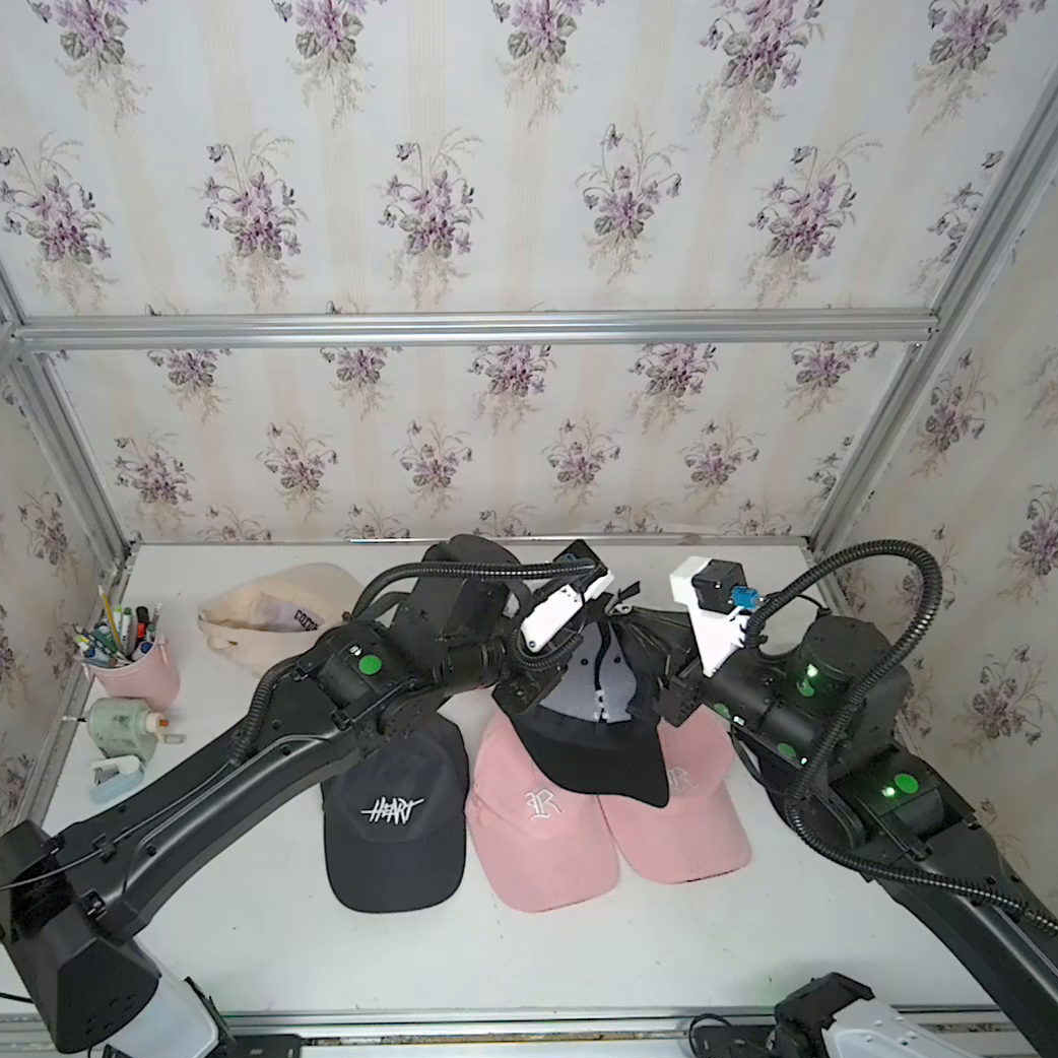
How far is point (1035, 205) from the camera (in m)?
0.845
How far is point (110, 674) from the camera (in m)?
0.955
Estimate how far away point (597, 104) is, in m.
0.815
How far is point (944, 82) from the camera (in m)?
0.793
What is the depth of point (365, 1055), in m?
0.775
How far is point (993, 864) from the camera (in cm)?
47.6
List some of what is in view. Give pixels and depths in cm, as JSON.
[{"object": "pink pen cup", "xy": [123, 650], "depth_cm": 99.1}, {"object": "green tape dispenser", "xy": [121, 727], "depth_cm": 92.5}]
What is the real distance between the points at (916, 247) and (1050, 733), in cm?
60.5
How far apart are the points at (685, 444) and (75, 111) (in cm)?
89.8
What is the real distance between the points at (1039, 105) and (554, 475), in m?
0.695
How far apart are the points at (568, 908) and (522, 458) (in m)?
0.669
